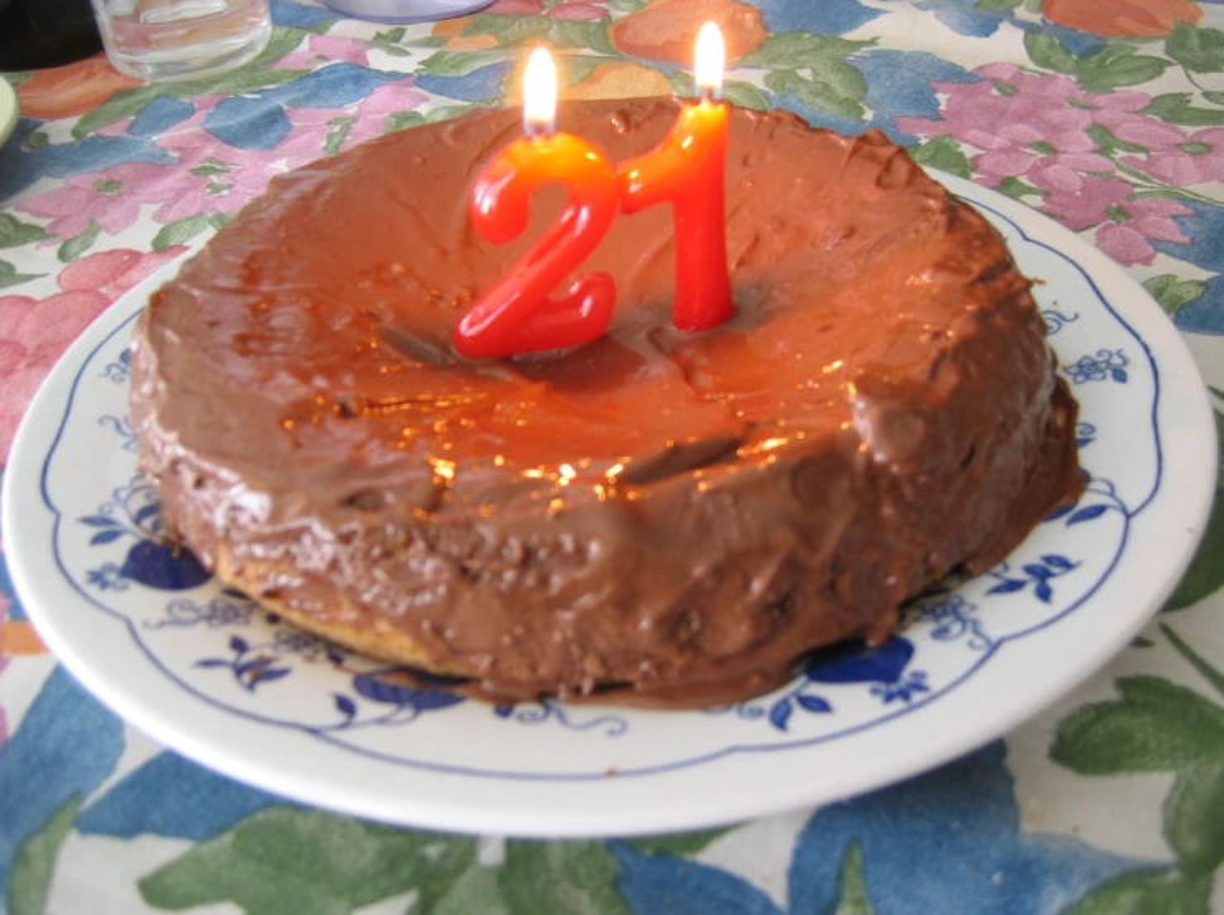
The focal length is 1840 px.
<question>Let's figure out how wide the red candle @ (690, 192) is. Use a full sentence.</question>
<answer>The estimated width of the red candle @ (690, 192) is 2.6 cm.</answer>
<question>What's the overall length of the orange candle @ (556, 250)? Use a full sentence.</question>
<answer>The actual length of the orange candle @ (556, 250) is close to 7.5 cm.</answer>
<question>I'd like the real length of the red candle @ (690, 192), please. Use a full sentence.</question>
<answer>Measured along its longest side, the red candle @ (690, 192) is about 7.7 cm.</answer>
